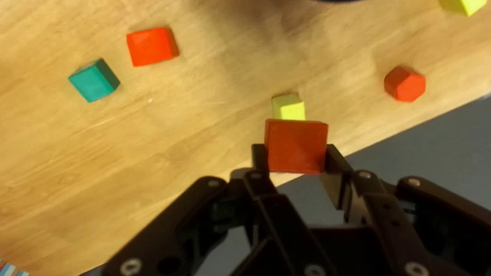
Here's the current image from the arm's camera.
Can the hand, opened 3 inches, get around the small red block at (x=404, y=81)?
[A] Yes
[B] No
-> A
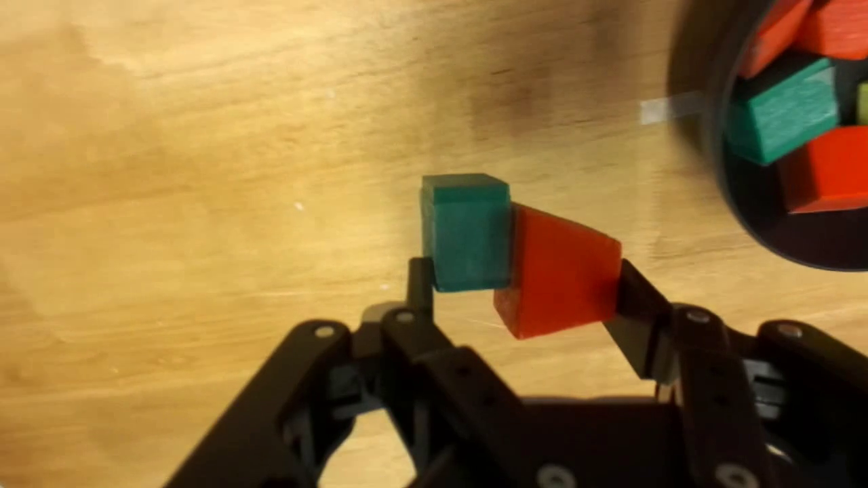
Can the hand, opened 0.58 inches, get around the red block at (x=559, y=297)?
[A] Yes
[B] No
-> B
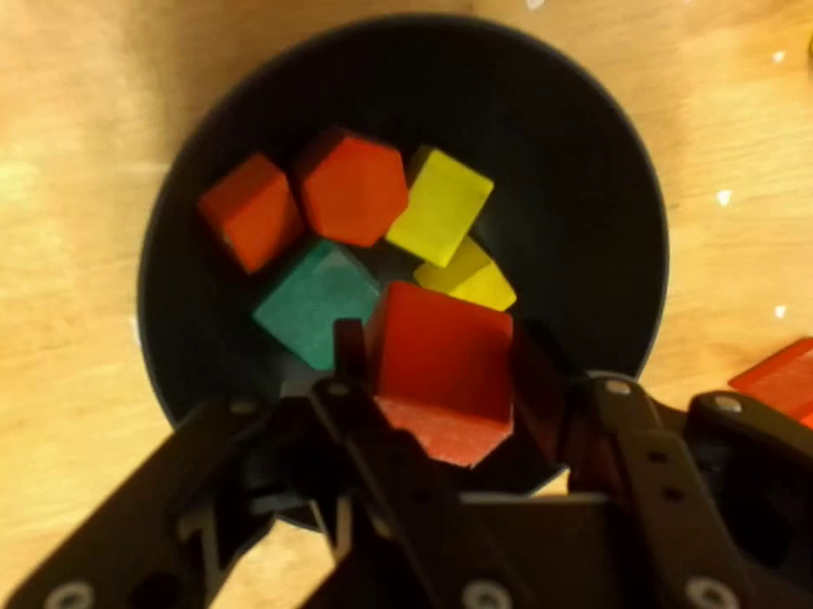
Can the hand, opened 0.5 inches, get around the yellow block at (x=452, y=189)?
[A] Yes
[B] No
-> B
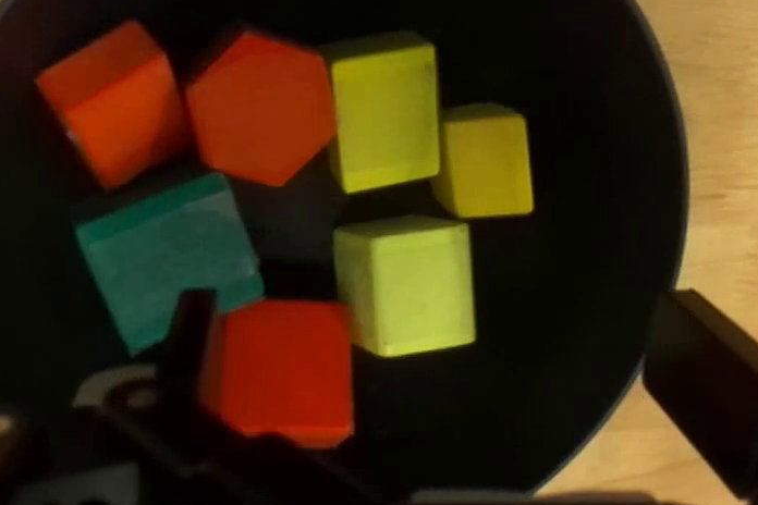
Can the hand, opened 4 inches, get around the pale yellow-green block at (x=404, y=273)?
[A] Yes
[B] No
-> A
